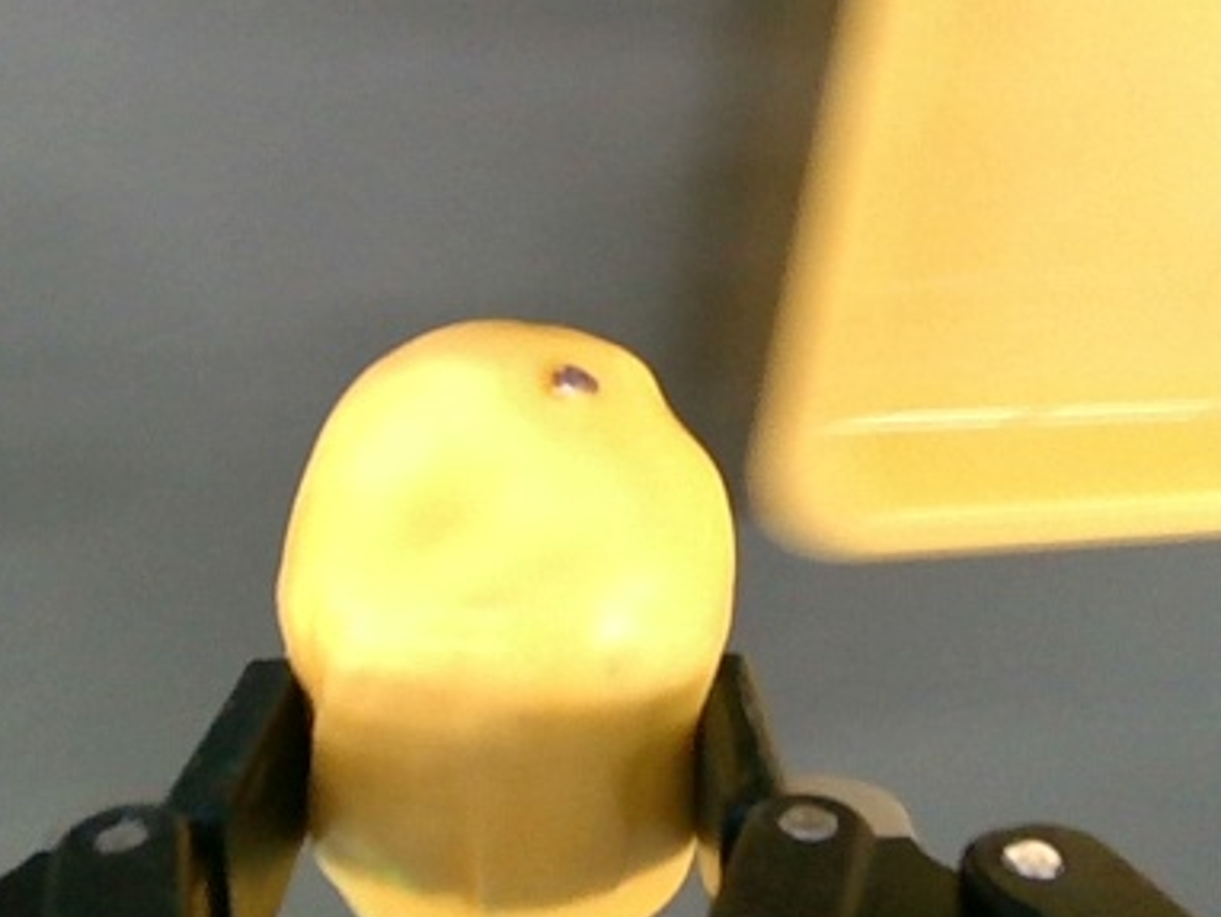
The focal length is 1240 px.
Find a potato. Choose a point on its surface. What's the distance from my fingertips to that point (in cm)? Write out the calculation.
Where the fingertips would meet: pixel (501, 775), depth ≈ 16.4 cm
Potato: pixel (509, 541), depth ≈ 13.9 cm
Forward = object depth - fingertip depth = 13.9 - 16.4 = -2.5 cm
Right of the fingertips ≈ 0.3 cm
Down from the fingertips ≈ -3.6 cm
Straight-line distance = √(forward² + right² + down²) = √((-2.5)² + 0.3² + (-3.6)²) = 4.4 cm
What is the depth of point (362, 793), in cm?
14.3
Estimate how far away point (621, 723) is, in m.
0.138
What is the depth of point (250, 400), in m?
0.300
